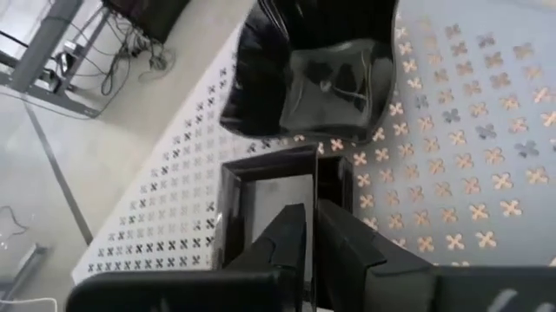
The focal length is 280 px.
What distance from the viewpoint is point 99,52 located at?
2414mm

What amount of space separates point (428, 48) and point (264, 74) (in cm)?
9.1

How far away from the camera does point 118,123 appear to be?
2.07 metres

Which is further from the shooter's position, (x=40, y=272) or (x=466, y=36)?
(x=40, y=272)

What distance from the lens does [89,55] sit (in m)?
2.43

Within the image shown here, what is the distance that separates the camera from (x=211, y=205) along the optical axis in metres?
0.19

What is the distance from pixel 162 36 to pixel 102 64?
2.465ft

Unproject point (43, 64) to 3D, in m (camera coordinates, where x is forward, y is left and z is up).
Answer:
(1.850, 1.577, 0.628)

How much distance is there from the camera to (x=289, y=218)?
8.6 cm

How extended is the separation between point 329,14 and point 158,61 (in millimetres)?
2182

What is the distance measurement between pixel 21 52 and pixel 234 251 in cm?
288.0

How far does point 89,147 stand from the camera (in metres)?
2.17

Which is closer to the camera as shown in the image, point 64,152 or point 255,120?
point 255,120

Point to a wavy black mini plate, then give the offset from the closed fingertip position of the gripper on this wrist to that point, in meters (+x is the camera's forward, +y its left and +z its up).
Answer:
[317, 73], offset (0.065, -0.013, 0.072)

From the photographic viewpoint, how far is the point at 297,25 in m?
0.17

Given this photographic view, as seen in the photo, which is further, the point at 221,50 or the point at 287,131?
the point at 221,50

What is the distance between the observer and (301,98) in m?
0.17

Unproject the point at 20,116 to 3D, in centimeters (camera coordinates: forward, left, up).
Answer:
(291.0, 271.6, 44.3)

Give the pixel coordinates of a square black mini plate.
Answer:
[270,204]
